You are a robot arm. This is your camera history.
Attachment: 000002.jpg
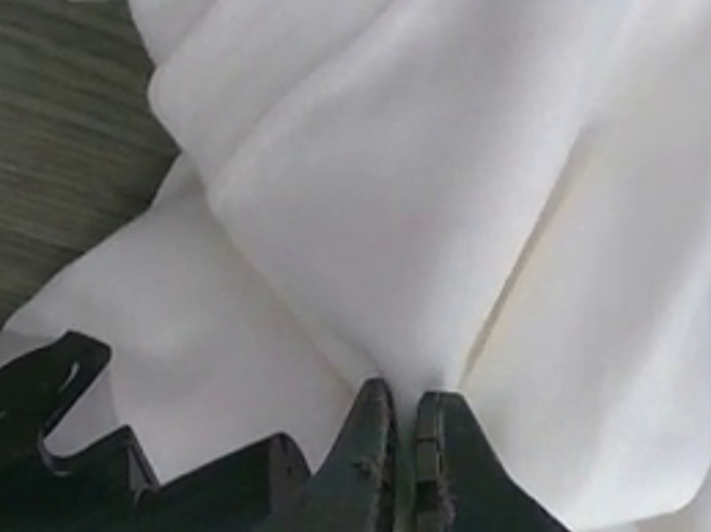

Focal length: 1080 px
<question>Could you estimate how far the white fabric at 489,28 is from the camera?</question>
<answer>17 centimeters</answer>
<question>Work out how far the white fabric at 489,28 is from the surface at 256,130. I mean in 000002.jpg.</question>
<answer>4 centimeters</answer>
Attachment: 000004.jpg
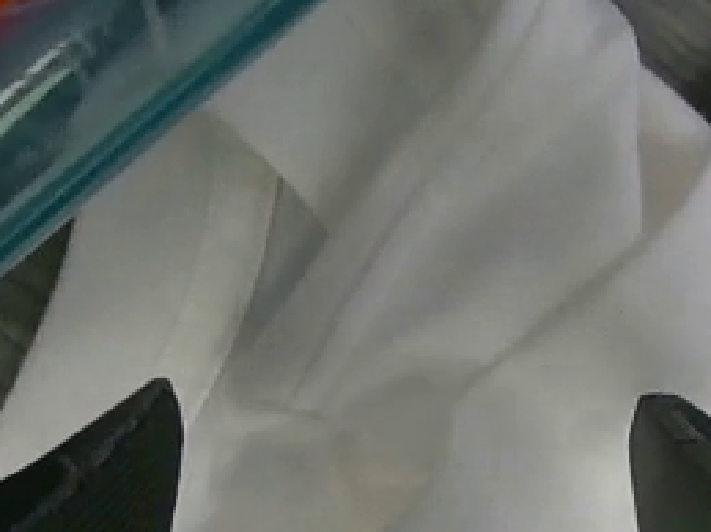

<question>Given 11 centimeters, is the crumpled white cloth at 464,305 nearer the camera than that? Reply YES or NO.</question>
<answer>NO</answer>
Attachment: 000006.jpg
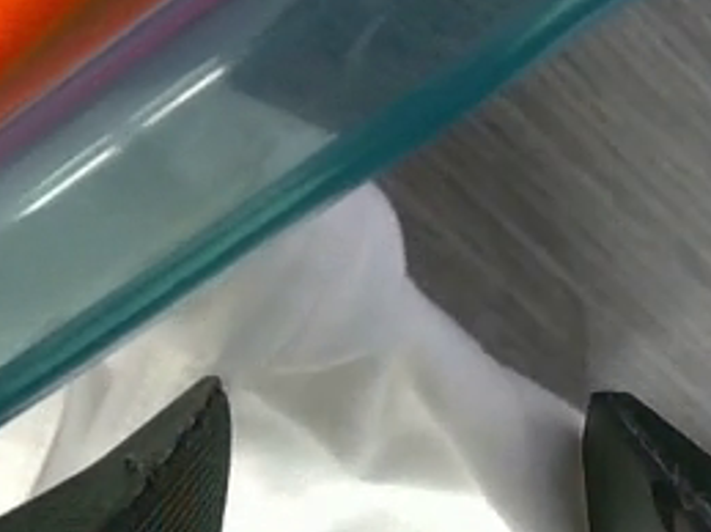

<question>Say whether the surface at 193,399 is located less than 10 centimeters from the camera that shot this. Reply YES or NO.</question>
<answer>NO</answer>
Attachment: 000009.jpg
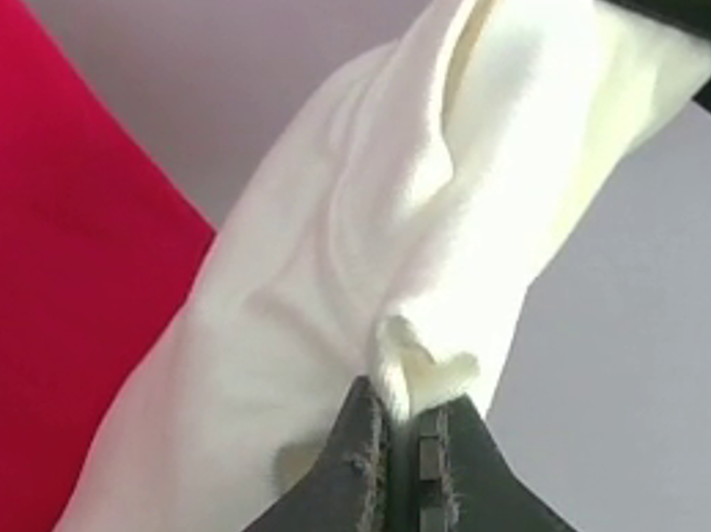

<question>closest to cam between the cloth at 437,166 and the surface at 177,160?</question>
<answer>the cloth at 437,166</answer>
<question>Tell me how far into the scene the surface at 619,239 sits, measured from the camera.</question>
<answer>40 centimeters</answer>
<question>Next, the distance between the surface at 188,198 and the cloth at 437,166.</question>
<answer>29 centimeters</answer>
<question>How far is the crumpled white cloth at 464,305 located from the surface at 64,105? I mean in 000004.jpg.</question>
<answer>9 centimeters</answer>
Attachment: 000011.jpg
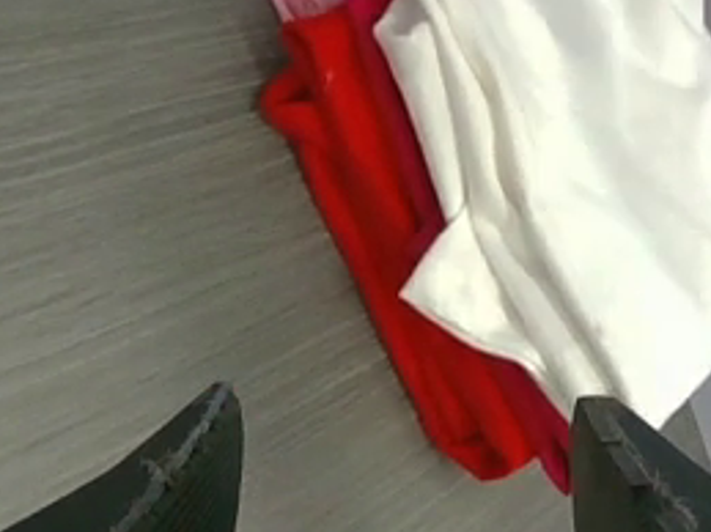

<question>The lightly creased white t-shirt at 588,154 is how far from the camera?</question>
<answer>44 centimeters</answer>
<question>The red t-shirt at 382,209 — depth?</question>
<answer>42 centimeters</answer>
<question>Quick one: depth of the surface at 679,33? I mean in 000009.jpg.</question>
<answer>28 centimeters</answer>
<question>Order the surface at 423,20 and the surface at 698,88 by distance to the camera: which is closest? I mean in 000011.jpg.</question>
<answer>the surface at 423,20</answer>
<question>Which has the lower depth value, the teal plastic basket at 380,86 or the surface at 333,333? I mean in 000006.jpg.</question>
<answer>the teal plastic basket at 380,86</answer>
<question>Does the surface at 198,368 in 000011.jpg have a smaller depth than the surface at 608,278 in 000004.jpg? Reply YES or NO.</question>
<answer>NO</answer>
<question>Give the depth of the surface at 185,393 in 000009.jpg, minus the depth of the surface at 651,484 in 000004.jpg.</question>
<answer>4 centimeters</answer>
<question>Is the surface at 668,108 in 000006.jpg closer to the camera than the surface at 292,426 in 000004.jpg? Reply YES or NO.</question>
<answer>YES</answer>
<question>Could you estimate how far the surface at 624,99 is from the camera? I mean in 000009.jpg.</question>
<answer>27 centimeters</answer>
